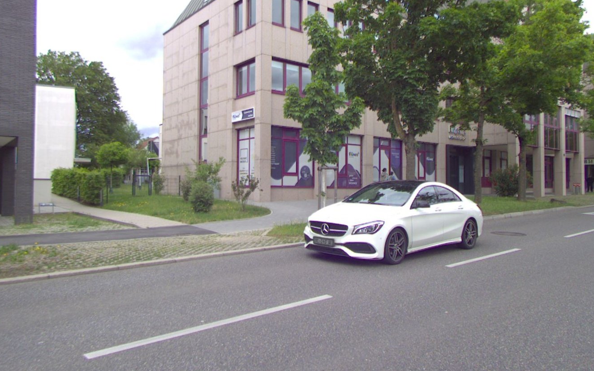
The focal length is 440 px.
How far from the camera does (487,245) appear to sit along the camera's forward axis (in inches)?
389

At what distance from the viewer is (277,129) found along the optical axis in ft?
73.1

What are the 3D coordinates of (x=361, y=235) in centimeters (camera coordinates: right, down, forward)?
(108, 82, 772)

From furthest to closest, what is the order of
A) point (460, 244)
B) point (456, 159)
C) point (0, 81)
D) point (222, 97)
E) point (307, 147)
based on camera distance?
point (456, 159), point (222, 97), point (0, 81), point (307, 147), point (460, 244)

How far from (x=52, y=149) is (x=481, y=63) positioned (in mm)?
34275

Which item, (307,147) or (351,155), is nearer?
(307,147)

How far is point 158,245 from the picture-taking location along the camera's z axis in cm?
917

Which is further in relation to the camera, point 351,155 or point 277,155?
point 351,155

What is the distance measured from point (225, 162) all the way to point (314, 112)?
12143 mm

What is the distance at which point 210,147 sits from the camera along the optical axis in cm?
2504

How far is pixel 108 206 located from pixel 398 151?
17370 millimetres

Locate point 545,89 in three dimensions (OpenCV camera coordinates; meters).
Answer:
(12.75, -4.76, 23.76)

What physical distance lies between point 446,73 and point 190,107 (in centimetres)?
1562

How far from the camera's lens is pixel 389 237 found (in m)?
7.72

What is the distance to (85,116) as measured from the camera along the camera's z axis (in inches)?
2011

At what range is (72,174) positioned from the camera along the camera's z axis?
27.7 metres

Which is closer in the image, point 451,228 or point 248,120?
point 451,228

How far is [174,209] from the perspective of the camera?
17420mm

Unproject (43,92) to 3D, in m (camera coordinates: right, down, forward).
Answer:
(-21.86, -7.72, 36.51)

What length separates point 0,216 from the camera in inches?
717

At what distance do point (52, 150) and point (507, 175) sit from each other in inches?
1381

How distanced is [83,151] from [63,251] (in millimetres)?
40438

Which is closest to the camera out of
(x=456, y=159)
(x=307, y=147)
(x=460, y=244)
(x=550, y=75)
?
(x=460, y=244)
